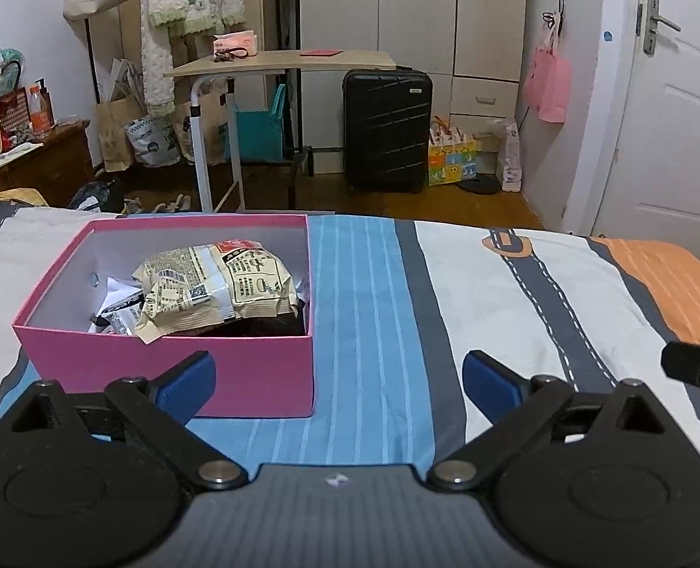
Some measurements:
Q: In this picture, how far from the camera is the cream snack packet at (216, 287)? Measure in cm. Just the number.
A: 30.6
Q: Which would the camera see as farther away: the pink box at (258, 375) or point (328, 269)?
A: point (328, 269)
Q: What's the depth of point (469, 19) in this frame? Measure in cm. Just the number.
A: 140.5
Q: What is the distance between the camera and point (60, 311)? Measure in cm. Just the number.
A: 35.2
Q: Could you estimate how far point (113, 524) is from the camera? Measure in cm. Just the number.
A: 4.3
Q: Is the gap between the camera and point (410, 199) smaller than 400 centimetres? True or false?
A: true
Q: Depth-wise, point (20, 210) or point (600, 83): which comes first?
A: point (20, 210)
Q: Find the real distance, not the image one, between the pink box at (258, 375) and the cream snack packet at (216, 287). Measure in cm. Just the number.
A: 7.7
